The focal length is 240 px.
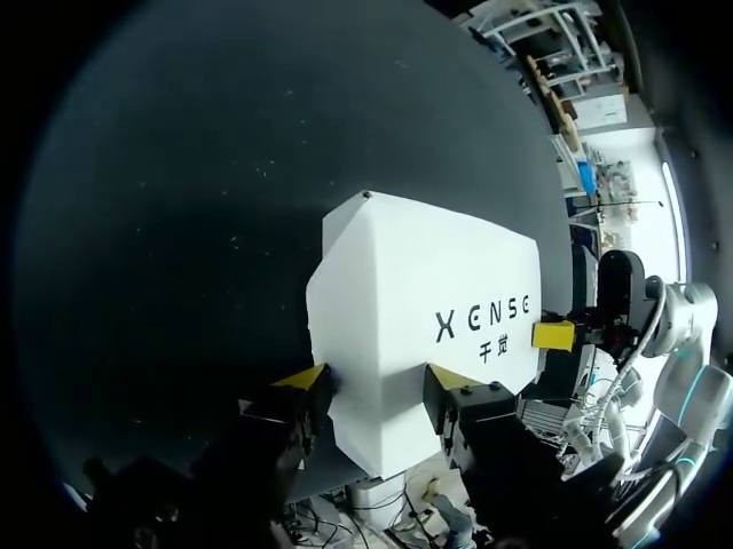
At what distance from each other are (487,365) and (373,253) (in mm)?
119

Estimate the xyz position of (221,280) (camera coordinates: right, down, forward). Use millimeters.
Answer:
(-73, -1, 96)

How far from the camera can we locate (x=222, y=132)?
0.090 meters

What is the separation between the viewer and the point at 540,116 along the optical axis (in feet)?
1.584

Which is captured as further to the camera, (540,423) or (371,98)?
(540,423)

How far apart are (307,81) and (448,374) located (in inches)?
7.61

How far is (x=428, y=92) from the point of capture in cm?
18.1

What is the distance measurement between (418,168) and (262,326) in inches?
5.95

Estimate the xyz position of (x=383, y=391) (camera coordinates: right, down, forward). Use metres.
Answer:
(0.003, 0.050, 0.103)

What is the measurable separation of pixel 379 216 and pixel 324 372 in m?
0.075

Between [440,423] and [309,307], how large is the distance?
0.084 metres

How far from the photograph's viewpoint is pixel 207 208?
9.1cm

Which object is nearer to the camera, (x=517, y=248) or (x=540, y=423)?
(x=517, y=248)

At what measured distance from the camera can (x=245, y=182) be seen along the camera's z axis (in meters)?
0.101

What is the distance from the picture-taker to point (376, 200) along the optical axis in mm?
101

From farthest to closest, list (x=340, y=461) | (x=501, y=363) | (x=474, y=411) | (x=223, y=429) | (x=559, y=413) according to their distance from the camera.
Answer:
1. (x=559, y=413)
2. (x=501, y=363)
3. (x=340, y=461)
4. (x=223, y=429)
5. (x=474, y=411)

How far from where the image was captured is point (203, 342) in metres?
0.090

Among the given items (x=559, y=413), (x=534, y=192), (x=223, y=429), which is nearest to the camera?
(x=223, y=429)

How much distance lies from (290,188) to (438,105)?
0.180 metres

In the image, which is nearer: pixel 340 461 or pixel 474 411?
pixel 474 411

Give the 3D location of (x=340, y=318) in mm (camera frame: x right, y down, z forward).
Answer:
(-17, 16, 110)

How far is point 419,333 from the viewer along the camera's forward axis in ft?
0.374

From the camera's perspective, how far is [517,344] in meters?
0.182
